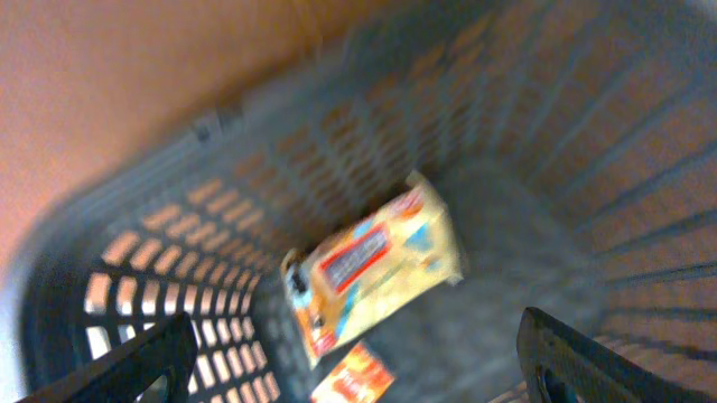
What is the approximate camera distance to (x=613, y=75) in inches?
9.34

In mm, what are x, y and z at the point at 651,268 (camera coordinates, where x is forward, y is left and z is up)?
(300, -243, -55)

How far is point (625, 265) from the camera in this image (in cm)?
32.8

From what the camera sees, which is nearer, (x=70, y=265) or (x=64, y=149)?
(x=70, y=265)

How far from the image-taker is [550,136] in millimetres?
327

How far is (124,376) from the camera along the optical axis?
2.63 inches

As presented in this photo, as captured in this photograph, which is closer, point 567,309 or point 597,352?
point 597,352

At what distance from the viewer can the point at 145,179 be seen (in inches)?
8.84

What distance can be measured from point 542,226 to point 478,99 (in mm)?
171

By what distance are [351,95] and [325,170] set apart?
0.081 metres

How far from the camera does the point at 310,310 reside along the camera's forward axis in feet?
1.245

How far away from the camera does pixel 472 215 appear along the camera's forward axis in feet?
1.378

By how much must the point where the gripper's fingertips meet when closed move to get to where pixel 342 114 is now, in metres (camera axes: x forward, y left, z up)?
(0.165, 0.012, 0.096)

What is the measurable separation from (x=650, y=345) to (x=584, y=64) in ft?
0.751

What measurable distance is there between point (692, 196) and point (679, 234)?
1.57 inches

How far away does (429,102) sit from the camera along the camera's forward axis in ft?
0.973

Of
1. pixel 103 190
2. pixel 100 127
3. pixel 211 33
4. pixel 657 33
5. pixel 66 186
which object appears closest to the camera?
pixel 657 33

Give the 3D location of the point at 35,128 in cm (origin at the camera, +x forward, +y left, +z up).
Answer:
(25.7, 23.2, 5.3)

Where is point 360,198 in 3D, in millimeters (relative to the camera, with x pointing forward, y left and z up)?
(387, 0, 4)

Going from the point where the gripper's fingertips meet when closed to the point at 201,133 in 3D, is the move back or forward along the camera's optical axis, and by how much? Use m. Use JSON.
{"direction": "forward", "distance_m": 0.126}

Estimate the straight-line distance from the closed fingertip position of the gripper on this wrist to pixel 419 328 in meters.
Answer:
0.329

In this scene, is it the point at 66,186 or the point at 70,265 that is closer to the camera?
the point at 70,265

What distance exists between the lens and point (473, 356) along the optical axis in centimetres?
38.3

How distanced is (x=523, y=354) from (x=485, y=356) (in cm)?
32.7

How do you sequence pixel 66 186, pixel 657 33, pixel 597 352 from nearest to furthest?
pixel 597 352
pixel 657 33
pixel 66 186

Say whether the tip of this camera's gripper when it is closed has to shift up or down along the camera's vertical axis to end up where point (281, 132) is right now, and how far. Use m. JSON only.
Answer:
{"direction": "up", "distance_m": 0.081}

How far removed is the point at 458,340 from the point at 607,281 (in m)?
0.160
